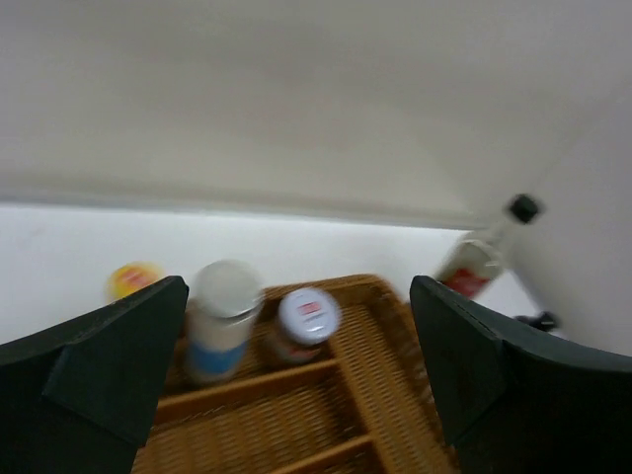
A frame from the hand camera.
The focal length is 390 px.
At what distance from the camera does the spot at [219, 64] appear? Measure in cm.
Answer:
46.8 centimeters
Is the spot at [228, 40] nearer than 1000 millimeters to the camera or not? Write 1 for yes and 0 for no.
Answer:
1
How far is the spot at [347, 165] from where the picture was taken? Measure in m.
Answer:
0.641 meters
